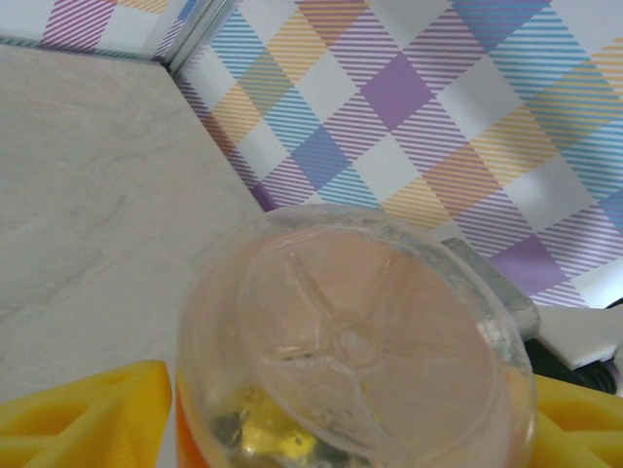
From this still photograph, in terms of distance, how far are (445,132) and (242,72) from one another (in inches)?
15.33

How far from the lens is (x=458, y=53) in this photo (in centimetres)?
56.1

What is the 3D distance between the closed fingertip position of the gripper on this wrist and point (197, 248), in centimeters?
47.7

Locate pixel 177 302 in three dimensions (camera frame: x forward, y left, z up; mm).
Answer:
(475, 160, -84)

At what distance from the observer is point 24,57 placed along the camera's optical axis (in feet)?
1.653

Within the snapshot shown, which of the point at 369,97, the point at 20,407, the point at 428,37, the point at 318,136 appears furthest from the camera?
the point at 318,136

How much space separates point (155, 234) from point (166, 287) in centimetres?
7.6

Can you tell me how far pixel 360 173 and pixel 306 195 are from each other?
0.389ft

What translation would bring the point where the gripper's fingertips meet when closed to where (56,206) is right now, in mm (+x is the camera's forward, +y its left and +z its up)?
(336, 283, 68)

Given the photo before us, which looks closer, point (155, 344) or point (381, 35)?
point (155, 344)

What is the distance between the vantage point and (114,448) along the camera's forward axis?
0.068 m

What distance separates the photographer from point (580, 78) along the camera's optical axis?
50.8 centimetres

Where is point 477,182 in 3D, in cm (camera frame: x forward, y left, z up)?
(60.2, -27.1, 8.3)

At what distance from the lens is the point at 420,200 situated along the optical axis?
25.55 inches

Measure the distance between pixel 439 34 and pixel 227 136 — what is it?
0.431 meters

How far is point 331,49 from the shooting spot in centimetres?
63.9

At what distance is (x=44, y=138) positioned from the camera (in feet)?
1.512

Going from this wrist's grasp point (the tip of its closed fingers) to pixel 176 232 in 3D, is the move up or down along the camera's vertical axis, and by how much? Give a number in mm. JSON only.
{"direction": "up", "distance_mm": 39}

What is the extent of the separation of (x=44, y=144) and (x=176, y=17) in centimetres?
36.7

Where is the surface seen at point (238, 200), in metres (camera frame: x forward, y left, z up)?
(0.670, 0.117, 0.061)

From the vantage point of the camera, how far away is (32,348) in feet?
1.124

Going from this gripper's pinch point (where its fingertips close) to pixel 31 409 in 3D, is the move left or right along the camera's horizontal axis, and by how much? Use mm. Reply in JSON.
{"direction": "left", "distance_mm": 50}

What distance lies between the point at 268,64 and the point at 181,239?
372 millimetres

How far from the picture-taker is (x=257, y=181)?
780 mm

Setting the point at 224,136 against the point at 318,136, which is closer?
the point at 318,136

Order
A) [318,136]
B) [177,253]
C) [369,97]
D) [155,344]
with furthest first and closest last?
[318,136] > [369,97] > [177,253] > [155,344]

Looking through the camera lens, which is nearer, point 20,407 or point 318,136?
point 20,407
